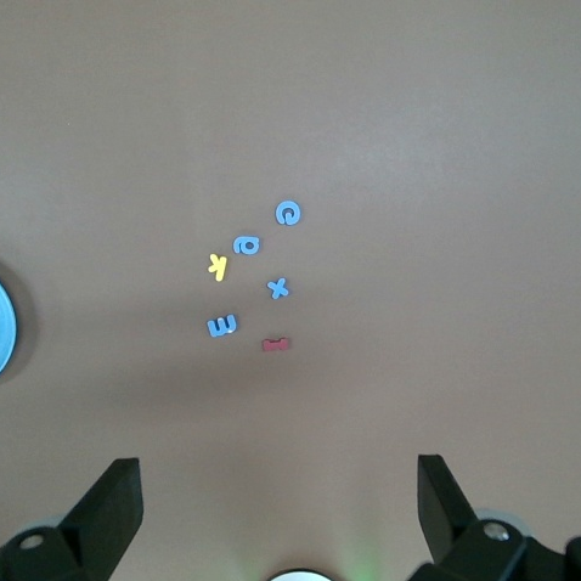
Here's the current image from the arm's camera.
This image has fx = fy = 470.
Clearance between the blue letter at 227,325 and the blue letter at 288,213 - 14.1 cm
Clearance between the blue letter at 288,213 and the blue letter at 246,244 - 3.7 cm
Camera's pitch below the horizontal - 80°
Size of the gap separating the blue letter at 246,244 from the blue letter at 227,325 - 8.4 cm
